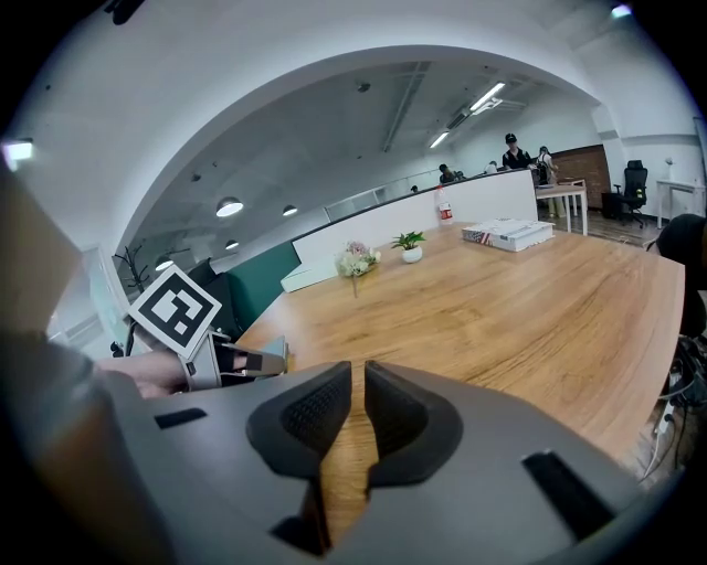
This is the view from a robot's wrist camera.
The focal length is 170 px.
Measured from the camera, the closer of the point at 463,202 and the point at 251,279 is the point at 463,202.
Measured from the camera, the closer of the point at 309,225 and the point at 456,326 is the point at 456,326.
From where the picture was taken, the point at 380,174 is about 4.8 metres away.
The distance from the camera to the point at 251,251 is 5.2 metres.
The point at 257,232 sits 4.9 metres from the camera.
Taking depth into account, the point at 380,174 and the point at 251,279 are 5.3 metres apart.
